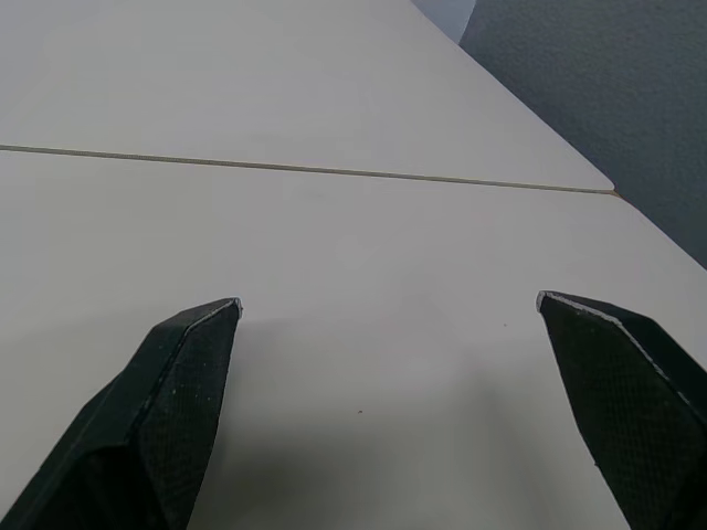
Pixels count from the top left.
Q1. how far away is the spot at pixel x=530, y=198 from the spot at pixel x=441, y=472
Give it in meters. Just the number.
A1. 0.186

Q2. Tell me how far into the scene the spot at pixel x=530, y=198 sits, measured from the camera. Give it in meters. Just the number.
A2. 0.251

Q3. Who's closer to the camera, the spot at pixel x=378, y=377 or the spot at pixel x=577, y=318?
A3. spot at pixel x=577, y=318

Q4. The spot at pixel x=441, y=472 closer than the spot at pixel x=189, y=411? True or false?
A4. False

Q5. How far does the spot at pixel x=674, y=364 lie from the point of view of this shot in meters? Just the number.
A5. 0.065

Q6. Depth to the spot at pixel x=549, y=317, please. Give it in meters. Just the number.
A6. 0.097

